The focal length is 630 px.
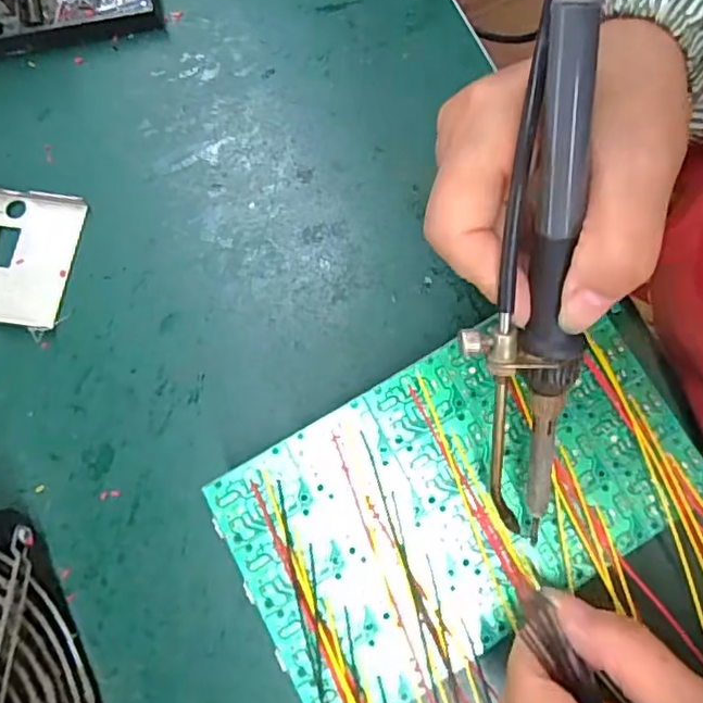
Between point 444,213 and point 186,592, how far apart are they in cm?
22.4

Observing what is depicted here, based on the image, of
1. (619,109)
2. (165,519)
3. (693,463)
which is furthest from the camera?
(165,519)

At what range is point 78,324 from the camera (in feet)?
1.089

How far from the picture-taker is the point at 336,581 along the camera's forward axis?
25.8 cm

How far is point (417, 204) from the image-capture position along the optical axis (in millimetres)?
326

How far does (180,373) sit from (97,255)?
0.255 feet

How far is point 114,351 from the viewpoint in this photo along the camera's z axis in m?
0.329

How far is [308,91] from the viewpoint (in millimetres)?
339

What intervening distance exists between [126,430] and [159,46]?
0.213 m

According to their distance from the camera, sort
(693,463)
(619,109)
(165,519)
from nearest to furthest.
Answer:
(619,109), (693,463), (165,519)

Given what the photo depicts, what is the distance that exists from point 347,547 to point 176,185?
0.204 meters

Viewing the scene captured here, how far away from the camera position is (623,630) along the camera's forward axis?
222 millimetres

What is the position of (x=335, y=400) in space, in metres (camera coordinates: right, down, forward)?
(-0.007, 0.021, 0.322)

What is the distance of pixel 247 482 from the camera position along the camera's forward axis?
0.860 ft

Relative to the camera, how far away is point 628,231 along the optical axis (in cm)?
16.6

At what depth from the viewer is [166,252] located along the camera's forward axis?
334 mm

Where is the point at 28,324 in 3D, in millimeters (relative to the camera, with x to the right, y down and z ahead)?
(-157, -17, 327)

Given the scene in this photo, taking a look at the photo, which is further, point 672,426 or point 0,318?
point 0,318

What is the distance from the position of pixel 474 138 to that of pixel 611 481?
0.155 meters

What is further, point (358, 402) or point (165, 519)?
point (165, 519)

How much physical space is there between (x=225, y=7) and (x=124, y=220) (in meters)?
0.138

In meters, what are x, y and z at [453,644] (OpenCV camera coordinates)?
(0.039, 0.105, 0.253)
